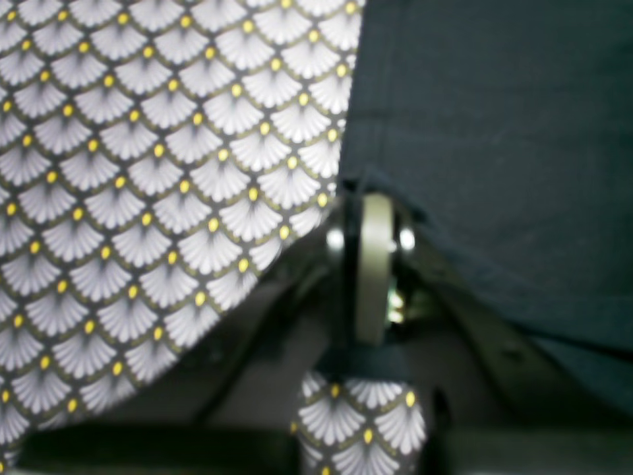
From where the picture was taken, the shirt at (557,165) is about 18.1 cm away.
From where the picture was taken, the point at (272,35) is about 21.8 cm away.
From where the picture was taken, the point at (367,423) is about 18.1 cm away.
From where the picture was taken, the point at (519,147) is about 18.6 cm away.
